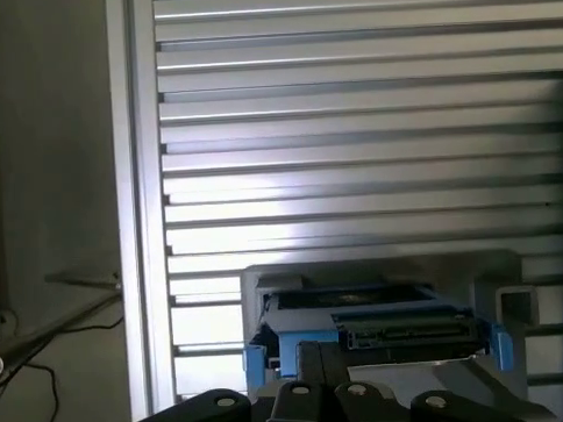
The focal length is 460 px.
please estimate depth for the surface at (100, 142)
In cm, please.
Looks like 118.8 cm.

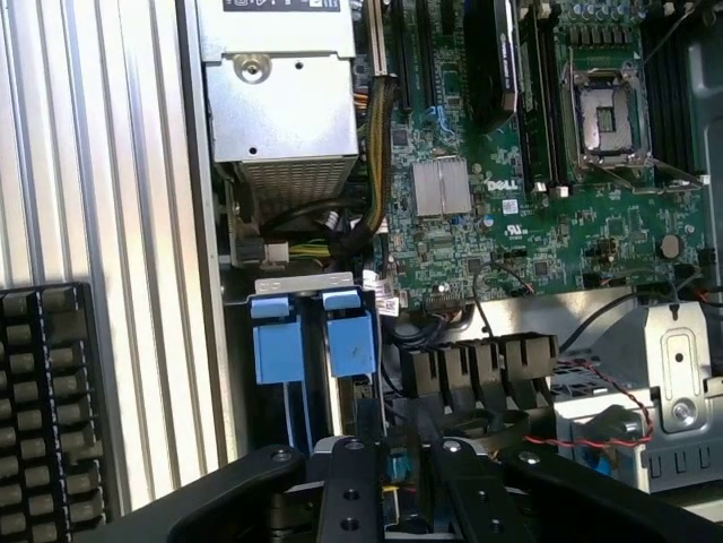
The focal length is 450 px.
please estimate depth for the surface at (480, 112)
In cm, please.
Looks like 33.2 cm.

